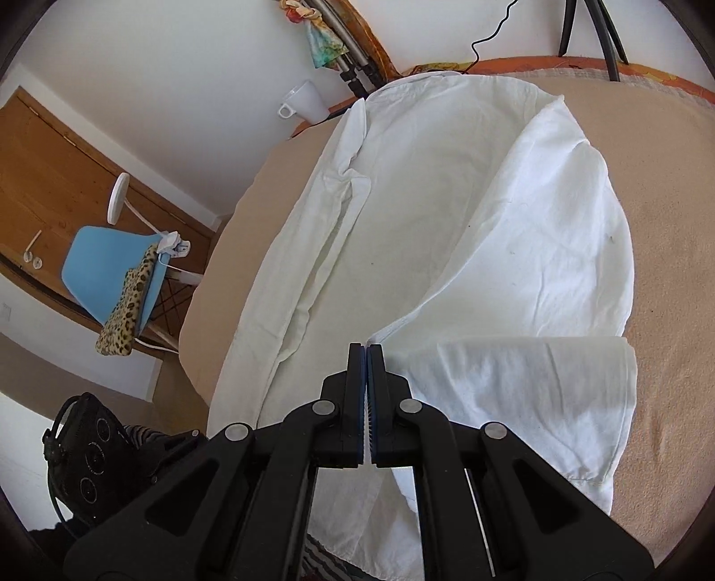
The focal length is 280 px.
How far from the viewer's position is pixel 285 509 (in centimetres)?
4.1

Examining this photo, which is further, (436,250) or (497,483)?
(436,250)

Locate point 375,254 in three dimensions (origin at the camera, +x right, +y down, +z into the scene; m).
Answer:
(0.014, -0.026, 0.255)

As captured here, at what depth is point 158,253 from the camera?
0.65 m

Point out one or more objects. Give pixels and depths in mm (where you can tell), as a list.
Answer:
- blue chair (102, 263)
- sleeve (528, 401): 123 mm
- shirt (424, 201): 247 mm

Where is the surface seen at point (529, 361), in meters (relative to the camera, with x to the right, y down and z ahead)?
(0.096, 0.044, 0.129)

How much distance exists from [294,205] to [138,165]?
1.56 m

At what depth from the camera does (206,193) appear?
1.33m

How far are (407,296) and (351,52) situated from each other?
17.13 inches

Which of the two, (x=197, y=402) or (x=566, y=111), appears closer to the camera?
(x=566, y=111)

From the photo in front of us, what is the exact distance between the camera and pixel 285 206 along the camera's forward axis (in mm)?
409

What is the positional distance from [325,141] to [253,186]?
0.22 m

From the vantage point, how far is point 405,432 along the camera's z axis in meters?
0.07

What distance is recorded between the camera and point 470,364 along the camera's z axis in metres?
0.14

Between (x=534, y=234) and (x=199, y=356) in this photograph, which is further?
(x=199, y=356)

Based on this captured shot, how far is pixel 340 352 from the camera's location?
0.23 m

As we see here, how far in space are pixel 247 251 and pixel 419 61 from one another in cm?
46.2

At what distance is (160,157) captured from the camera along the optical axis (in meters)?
1.05
